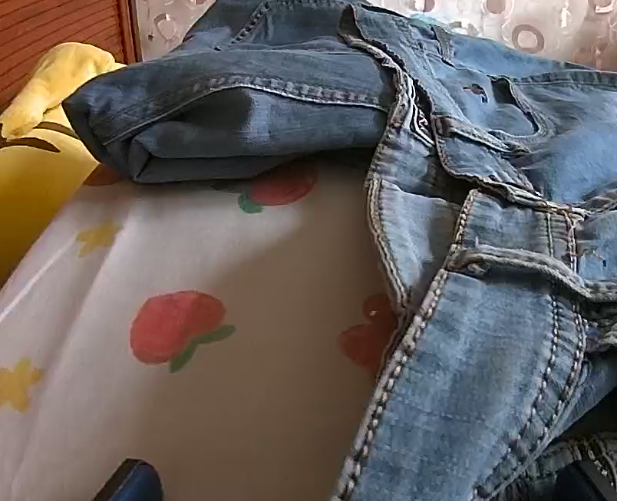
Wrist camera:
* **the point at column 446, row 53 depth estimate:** 32.4 centimetres
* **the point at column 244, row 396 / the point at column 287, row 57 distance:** 16.7 centimetres
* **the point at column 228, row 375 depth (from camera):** 13.9 centimetres
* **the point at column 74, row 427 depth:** 12.3 centimetres
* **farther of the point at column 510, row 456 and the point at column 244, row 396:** The point at column 244, row 396
